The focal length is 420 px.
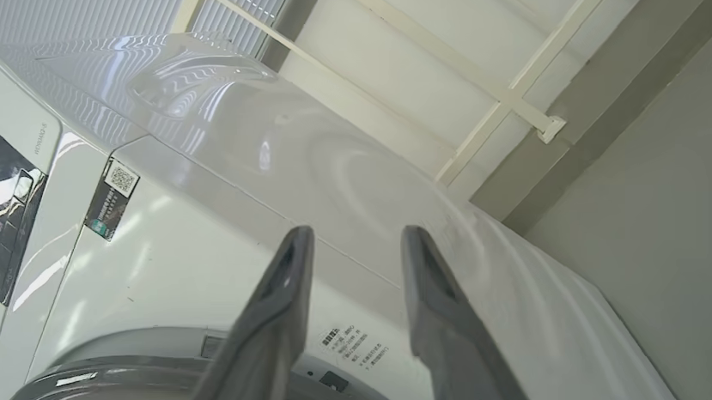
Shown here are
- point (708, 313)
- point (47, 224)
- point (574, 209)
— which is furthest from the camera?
point (574, 209)

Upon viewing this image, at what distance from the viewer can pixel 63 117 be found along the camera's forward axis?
305 millimetres

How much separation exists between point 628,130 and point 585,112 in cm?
10.8

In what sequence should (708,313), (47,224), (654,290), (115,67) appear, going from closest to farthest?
1. (47,224)
2. (115,67)
3. (708,313)
4. (654,290)

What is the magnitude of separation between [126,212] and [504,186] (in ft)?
3.143

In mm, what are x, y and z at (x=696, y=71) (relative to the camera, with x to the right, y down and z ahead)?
(699, -263, 865)

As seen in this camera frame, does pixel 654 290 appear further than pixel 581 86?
No

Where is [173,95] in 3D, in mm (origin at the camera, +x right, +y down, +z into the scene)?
(-200, -113, 453)

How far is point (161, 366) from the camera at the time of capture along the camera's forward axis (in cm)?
33.2

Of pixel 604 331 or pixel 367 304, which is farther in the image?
pixel 604 331

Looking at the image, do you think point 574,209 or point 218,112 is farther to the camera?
point 574,209

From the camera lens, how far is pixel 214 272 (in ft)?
1.035

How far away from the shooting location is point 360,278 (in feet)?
1.198

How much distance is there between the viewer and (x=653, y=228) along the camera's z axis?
0.777 metres

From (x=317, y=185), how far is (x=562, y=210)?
0.769 meters

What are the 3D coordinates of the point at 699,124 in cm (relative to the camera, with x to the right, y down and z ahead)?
(64.6, -14.3, 80.2)

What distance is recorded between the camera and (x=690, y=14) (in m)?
0.882

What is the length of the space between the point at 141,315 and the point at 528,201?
914 millimetres

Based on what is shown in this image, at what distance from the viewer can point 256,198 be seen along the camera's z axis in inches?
14.59

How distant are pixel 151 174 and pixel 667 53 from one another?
40.75 inches

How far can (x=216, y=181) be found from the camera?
14.01 inches

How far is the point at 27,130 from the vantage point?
309mm

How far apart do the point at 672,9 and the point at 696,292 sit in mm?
679
